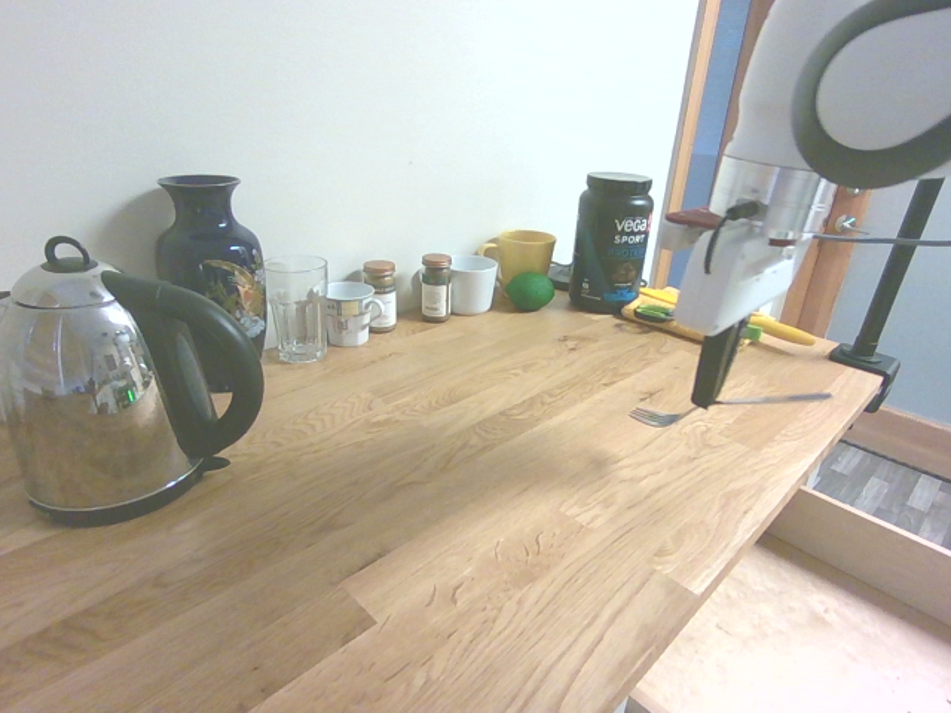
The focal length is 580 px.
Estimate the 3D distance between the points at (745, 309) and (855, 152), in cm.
17.9
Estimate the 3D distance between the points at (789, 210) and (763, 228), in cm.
2.4
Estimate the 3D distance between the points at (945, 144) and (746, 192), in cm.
15.3
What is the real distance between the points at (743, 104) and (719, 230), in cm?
11.7
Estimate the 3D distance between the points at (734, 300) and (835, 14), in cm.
20.4
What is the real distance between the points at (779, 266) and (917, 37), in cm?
24.1
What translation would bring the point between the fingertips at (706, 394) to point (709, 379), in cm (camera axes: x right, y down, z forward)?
-0.4, -1.5, -1.7
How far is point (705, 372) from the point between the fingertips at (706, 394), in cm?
2.9
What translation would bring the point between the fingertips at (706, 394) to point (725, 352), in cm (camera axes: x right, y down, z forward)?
0.2, -4.0, -4.0
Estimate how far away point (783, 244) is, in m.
0.470
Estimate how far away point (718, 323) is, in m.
0.449
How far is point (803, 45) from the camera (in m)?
0.407
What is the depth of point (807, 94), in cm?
34.3
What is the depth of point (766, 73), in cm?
42.9
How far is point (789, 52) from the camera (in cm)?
41.4
